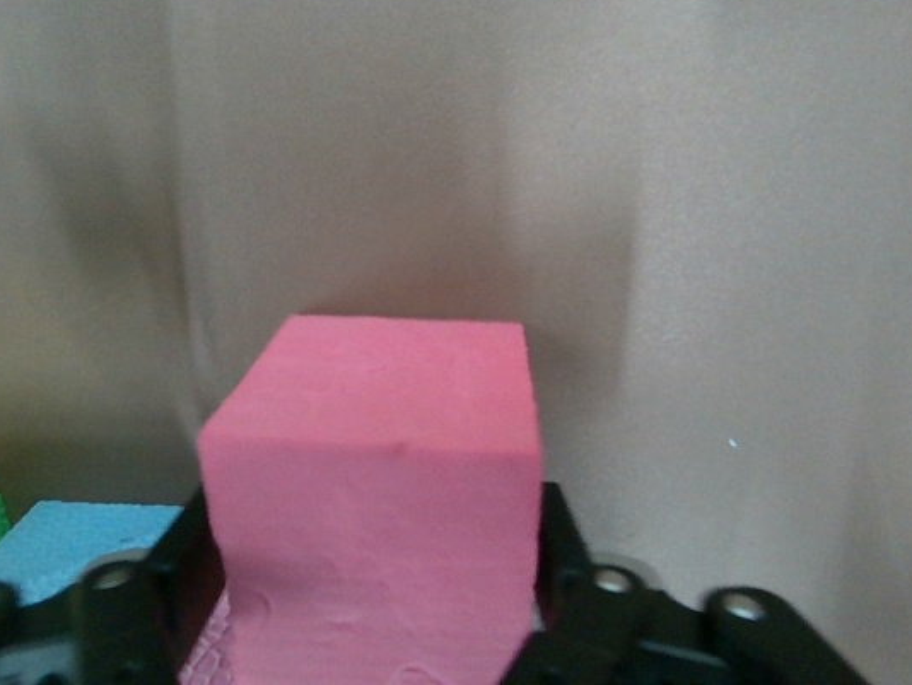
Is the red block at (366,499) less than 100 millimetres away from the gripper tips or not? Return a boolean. True
